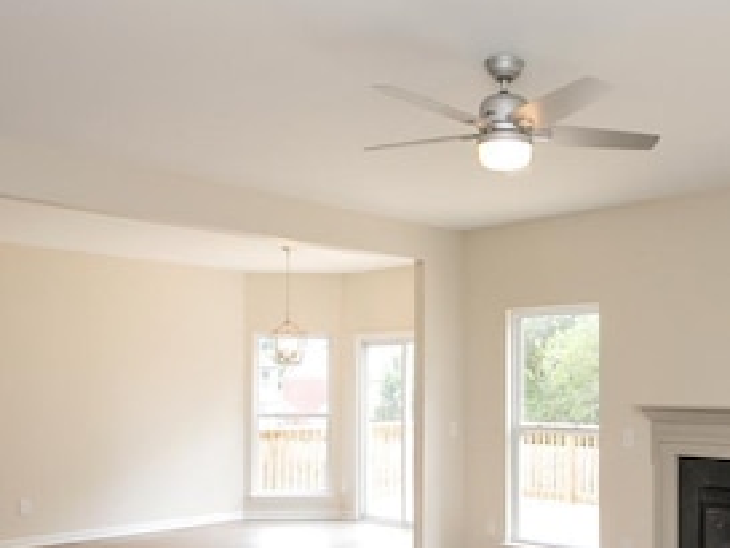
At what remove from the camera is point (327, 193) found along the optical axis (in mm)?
5760

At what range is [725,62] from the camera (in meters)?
3.21

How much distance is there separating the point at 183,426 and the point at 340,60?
649 cm

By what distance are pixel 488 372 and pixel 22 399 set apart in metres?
4.29

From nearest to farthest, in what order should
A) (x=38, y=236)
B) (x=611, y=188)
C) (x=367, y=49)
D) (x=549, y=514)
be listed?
(x=367, y=49)
(x=611, y=188)
(x=549, y=514)
(x=38, y=236)

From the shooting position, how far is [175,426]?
9135mm

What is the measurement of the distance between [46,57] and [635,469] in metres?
4.20

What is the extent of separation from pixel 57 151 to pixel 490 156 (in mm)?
2737

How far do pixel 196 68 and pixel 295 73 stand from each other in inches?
15.0

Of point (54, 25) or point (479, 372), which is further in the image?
point (479, 372)

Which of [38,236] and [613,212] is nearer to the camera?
[613,212]

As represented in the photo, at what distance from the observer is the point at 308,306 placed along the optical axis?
970cm

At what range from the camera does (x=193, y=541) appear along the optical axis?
8.22 metres

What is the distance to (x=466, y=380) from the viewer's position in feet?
22.7

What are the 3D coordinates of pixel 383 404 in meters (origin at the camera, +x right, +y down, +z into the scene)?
(0.23, 1.44, 9.37)

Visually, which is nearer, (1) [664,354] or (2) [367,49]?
(2) [367,49]

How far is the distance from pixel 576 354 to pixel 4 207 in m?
4.13

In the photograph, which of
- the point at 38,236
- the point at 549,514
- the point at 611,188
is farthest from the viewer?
the point at 38,236

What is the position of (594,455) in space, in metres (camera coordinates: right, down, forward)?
(1.68, 1.33, 5.99)

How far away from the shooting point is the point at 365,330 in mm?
9418

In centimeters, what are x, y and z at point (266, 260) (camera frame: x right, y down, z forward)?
(-93, -10, 884)

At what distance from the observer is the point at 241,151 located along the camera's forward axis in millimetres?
4812

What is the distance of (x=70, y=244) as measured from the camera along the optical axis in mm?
8214
